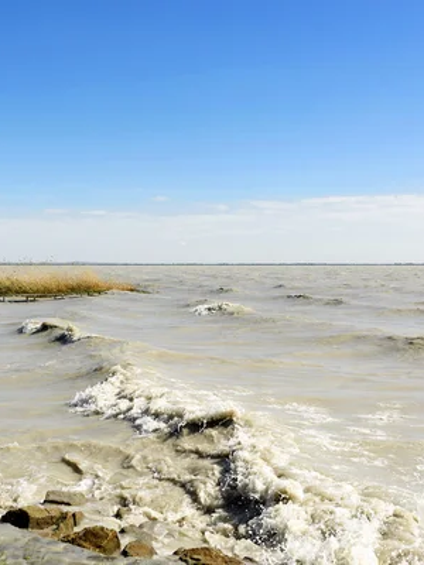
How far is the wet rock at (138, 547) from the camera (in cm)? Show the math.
Opposite edges: (122, 551), (156, 552)
Actual size ≈ 27.2 cm
Apparent size = √((156 - 122)² + (552 - 551)²) = 34 px
Focal length ≈ 630 px
Distance = focal length · actual size / apparent size = 630 · 27.2 / 34 = 504.0 cm
